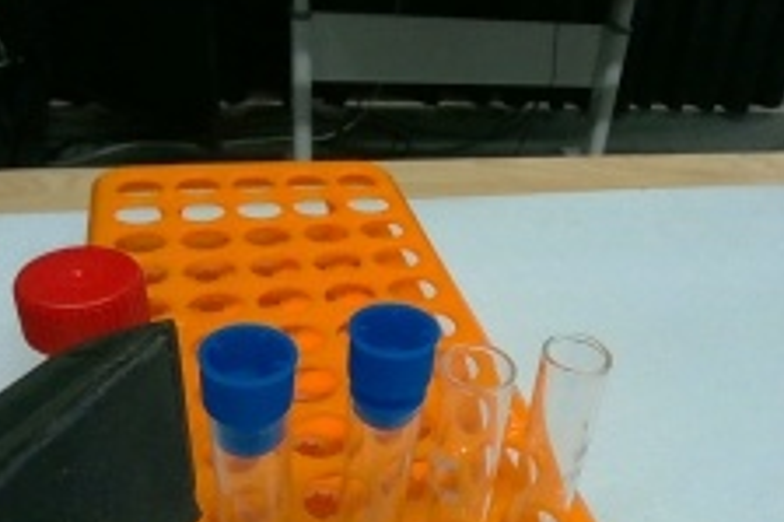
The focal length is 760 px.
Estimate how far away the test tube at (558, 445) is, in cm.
17.6
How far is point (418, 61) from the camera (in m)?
1.76
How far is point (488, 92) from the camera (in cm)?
229.6
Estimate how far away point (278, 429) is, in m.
0.13
